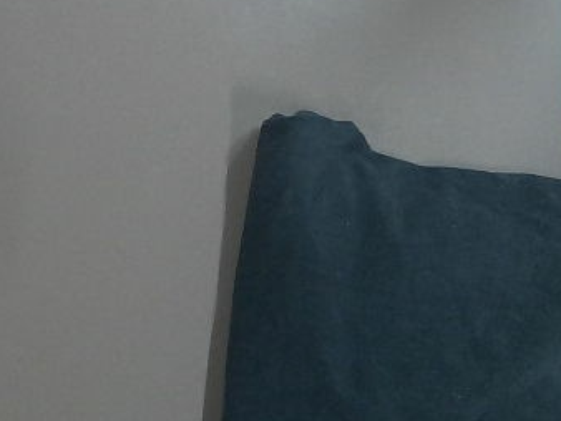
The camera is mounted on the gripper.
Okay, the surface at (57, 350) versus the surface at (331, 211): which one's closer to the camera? the surface at (57, 350)
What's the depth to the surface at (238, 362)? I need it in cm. 30.7 cm
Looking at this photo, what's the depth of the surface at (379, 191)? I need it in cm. 35.2 cm
